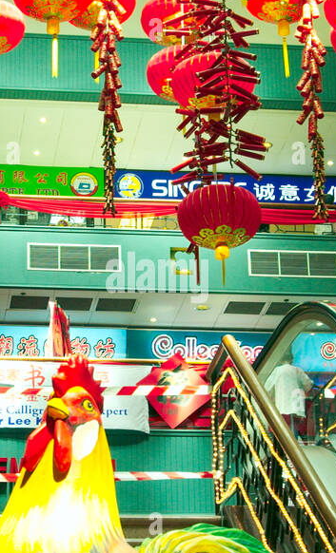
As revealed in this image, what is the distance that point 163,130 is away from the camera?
17.4 metres

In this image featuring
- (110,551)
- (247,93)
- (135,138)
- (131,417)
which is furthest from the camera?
(135,138)

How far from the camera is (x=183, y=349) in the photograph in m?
16.5

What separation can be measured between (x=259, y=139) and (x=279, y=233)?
7.80 m

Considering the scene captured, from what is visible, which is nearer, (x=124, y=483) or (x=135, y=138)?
(x=124, y=483)

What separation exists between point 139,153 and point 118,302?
12.7 ft

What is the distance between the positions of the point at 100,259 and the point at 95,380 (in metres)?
11.5

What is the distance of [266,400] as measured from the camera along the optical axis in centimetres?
507

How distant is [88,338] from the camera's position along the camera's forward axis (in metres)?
15.9

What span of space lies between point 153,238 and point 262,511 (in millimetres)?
9862

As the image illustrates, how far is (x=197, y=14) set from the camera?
7557 mm

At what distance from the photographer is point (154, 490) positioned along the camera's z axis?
8.29 m

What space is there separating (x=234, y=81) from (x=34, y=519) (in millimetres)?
5135

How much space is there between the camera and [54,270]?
14.5 meters

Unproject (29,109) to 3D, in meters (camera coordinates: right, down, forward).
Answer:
(-2.07, -2.50, 16.85)

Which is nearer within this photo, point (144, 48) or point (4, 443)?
point (4, 443)

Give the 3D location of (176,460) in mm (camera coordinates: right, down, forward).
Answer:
(65, 1392, 8388)

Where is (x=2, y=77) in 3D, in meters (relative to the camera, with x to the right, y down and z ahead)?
(-2.36, -2.83, 15.99)

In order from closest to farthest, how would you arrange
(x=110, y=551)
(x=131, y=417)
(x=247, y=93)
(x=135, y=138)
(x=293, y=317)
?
(x=110, y=551) → (x=293, y=317) → (x=247, y=93) → (x=131, y=417) → (x=135, y=138)

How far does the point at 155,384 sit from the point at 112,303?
4.59 m

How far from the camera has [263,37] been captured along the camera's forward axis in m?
17.1

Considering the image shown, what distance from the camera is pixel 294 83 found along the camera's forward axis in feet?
53.7

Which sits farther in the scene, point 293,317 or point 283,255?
point 283,255
